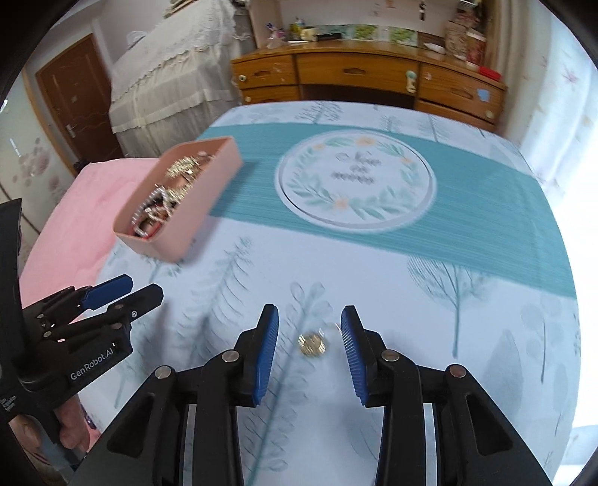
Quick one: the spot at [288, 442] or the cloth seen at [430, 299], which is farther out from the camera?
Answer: The more distant is the cloth seen at [430, 299].
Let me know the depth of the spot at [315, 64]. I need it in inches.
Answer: Depth: 27.4 inches.
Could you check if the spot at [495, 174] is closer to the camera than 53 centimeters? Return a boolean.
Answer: True
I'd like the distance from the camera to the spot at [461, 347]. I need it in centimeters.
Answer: Somewhere near 15.1 centimeters.
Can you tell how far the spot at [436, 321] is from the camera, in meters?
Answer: About 0.167 meters.
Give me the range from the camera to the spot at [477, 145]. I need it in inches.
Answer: It's about 11.5 inches away.
